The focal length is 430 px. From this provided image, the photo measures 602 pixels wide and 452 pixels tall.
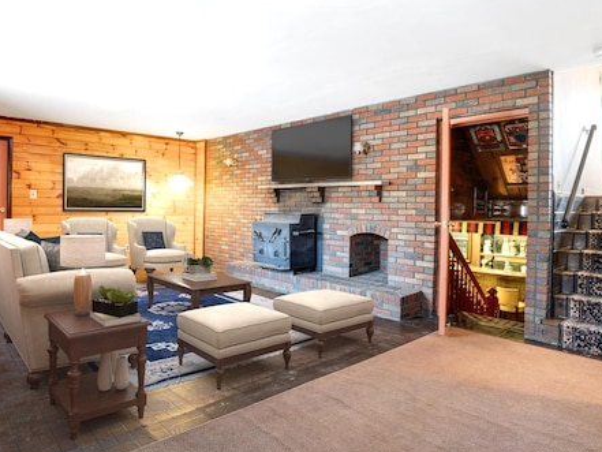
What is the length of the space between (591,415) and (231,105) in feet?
14.6

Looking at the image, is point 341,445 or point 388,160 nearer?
point 341,445

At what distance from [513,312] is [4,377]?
22.0ft

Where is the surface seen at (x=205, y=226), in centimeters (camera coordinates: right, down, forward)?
(-181, -1, 792)

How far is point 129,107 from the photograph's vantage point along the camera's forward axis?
208 inches

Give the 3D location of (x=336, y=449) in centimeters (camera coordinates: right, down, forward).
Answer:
(16, 106, 209)

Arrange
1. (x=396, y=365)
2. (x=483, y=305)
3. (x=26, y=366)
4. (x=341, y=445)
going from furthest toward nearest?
(x=483, y=305)
(x=396, y=365)
(x=26, y=366)
(x=341, y=445)

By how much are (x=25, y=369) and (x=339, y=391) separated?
6.90ft

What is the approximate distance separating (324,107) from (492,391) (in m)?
3.73

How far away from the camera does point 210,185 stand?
7790 mm

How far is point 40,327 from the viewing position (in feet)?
8.23

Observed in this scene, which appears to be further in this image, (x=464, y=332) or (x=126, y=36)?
(x=464, y=332)

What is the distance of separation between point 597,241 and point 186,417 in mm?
4284

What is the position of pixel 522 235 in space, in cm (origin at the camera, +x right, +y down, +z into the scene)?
(329, 13, 681)

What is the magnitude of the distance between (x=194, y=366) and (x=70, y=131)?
517 centimetres

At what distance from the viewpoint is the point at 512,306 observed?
23.0 feet

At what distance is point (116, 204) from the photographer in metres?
7.01

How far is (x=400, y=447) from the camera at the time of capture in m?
2.15

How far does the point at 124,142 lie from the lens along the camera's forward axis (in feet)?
23.2

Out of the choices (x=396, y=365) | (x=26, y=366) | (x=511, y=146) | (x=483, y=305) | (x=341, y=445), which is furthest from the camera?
(x=511, y=146)

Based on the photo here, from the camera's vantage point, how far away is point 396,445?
2162mm

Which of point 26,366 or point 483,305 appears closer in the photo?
point 26,366

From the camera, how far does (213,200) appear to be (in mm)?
7724
